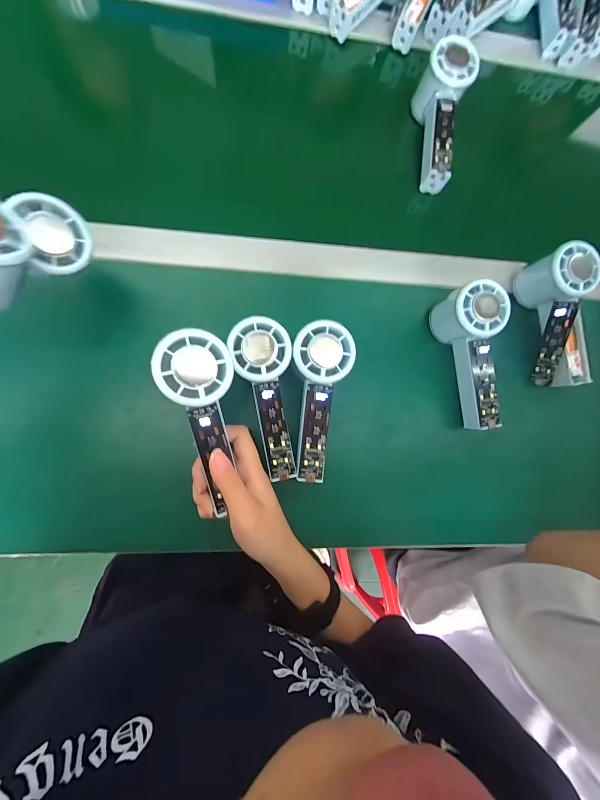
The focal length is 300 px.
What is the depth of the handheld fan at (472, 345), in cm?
33.5
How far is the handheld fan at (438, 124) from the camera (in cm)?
37.4
